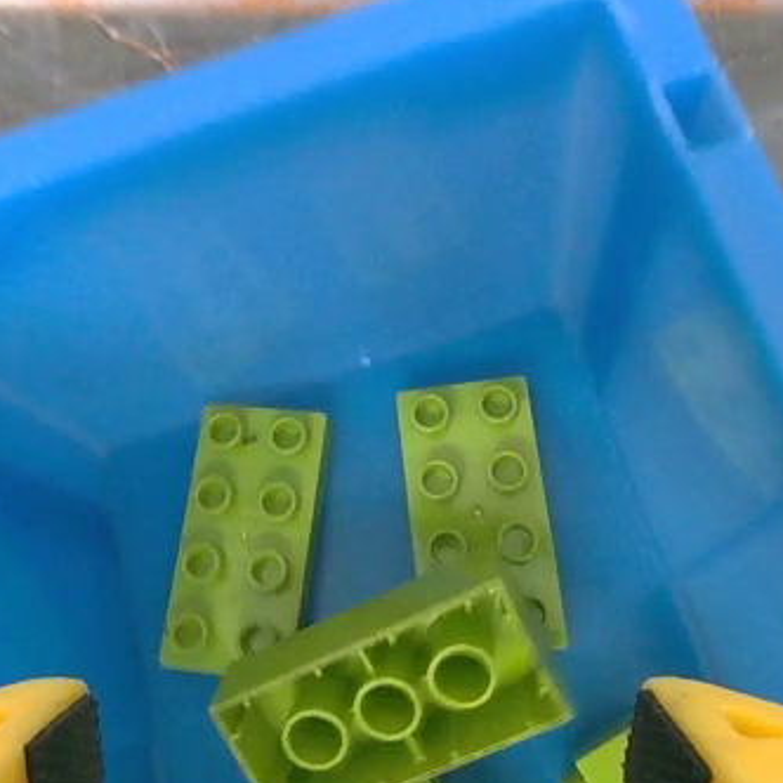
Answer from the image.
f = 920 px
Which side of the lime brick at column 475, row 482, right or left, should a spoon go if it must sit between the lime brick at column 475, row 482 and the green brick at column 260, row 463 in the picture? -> Left
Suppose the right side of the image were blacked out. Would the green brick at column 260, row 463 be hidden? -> No
